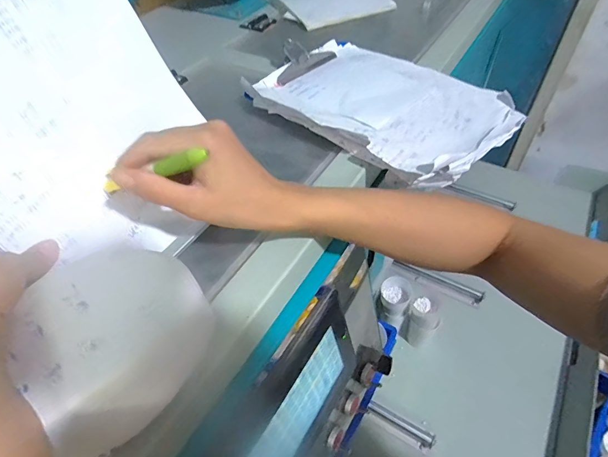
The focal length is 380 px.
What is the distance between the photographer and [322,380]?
15.56 inches

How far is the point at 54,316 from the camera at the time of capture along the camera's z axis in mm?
232

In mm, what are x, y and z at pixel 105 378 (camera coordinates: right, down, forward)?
(-109, 83, 209)

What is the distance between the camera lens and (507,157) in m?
1.492

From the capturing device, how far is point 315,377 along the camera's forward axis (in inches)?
15.01

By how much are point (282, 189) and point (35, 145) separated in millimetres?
194

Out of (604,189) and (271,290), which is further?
(604,189)

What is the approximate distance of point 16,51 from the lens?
0.280 metres

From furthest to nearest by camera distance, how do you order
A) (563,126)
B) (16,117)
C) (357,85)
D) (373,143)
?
(563,126) → (357,85) → (373,143) → (16,117)

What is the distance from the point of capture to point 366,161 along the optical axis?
0.415m

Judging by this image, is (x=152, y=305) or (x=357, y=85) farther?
(x=357, y=85)

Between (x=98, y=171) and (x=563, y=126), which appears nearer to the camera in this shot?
(x=98, y=171)

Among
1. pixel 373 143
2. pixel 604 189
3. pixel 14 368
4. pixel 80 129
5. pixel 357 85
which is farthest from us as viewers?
pixel 604 189

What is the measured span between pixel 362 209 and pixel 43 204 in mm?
255

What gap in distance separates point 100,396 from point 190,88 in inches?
17.51

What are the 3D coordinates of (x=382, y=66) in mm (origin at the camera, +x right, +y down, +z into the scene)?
(108, -223, 522)

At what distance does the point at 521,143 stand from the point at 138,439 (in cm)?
160.5

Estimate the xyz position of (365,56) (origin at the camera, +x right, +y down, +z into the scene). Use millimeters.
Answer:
(90, -250, 551)

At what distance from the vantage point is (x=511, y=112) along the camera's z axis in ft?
1.416

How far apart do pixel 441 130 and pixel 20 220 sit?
15.86 inches

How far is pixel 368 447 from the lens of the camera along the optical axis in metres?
0.726

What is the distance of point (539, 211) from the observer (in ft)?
3.974

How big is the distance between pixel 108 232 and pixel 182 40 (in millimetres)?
431
